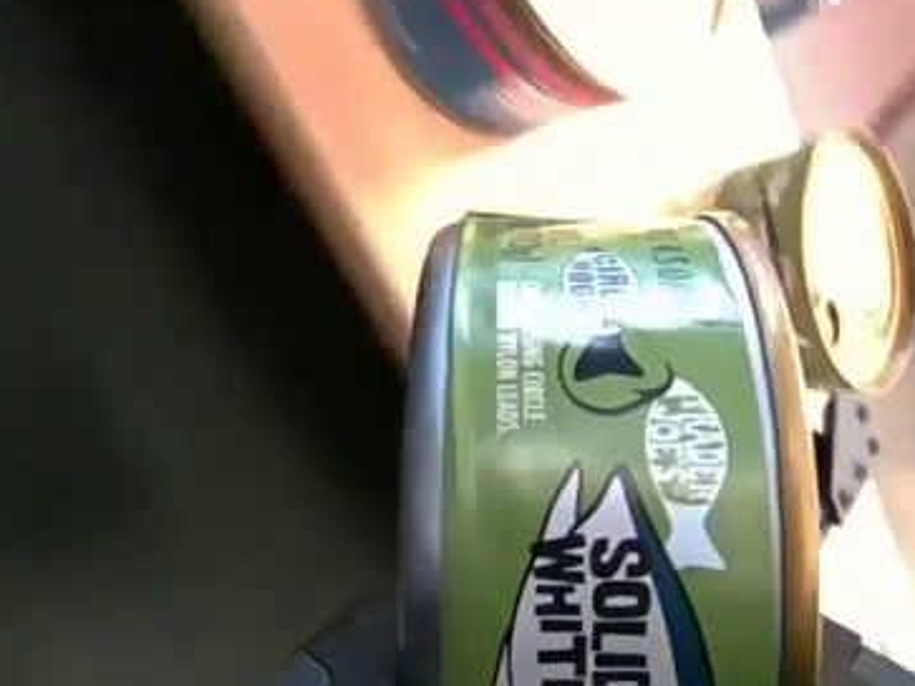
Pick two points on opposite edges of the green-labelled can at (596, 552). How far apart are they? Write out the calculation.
True size ~ 3.3 cm
Endpoints: (404, 552), (812, 552)
Apparent size = 812 - 404 = 408 px
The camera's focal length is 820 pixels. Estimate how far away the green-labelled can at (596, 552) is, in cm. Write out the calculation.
Depth = focal length * true size / apparent size = 820 * 3.3 / 408 = 6.6 cm
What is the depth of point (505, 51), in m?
0.176
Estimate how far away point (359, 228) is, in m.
0.185
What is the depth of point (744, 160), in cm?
29.5
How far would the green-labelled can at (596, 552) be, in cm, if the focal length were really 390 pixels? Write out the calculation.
Depth = focal length * true size / apparent size = 390 * 3.3 / 408 = 3.2 cm
